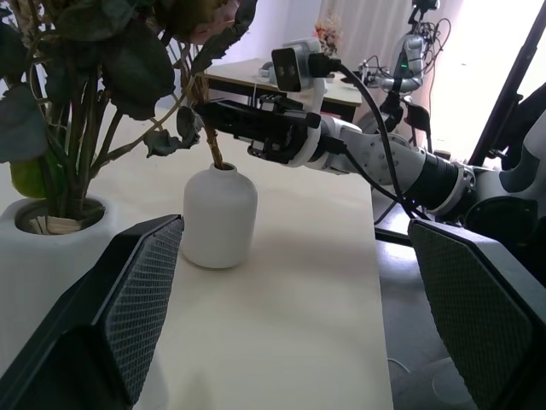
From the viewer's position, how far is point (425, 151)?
35.7 centimetres

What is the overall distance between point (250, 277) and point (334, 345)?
0.333 ft

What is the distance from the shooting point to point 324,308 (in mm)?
304

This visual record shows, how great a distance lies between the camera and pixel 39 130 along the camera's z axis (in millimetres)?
114

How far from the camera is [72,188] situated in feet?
0.442

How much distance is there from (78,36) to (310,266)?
11.50 inches

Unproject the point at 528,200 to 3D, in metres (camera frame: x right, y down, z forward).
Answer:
(0.233, -0.005, 0.302)

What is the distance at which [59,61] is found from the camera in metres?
0.115

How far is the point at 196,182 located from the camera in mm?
308

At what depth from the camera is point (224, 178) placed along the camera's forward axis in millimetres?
304

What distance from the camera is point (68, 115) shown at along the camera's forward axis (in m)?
0.129

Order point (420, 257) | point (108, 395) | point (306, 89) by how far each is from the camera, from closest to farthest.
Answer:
point (108, 395) < point (420, 257) < point (306, 89)

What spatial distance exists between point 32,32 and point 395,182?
12.21 inches

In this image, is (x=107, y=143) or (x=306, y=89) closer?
(x=107, y=143)

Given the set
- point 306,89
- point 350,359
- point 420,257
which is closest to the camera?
point 420,257

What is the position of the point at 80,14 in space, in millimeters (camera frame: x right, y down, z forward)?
(-58, -58, 101)

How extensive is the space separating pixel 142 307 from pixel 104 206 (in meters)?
0.086

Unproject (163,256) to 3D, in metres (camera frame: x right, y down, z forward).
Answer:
(-0.027, 0.013, 0.085)

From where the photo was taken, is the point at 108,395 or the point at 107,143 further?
the point at 107,143

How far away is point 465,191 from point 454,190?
0.041 ft

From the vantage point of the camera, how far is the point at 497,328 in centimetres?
6.4

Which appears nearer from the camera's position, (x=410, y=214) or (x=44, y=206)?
(x=44, y=206)

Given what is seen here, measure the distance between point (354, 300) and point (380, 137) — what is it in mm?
161
